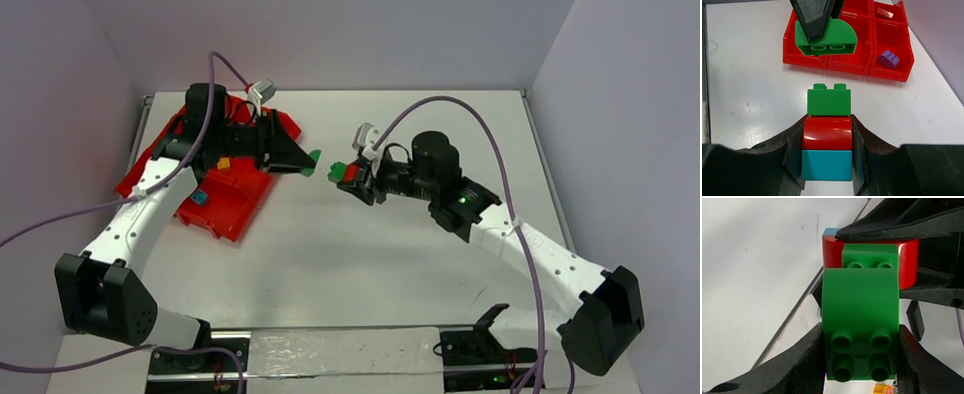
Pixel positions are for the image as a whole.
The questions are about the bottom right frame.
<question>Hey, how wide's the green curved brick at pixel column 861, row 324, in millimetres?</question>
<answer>31 millimetres.</answer>
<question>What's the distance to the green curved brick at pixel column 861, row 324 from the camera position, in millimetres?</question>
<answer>126 millimetres.</answer>
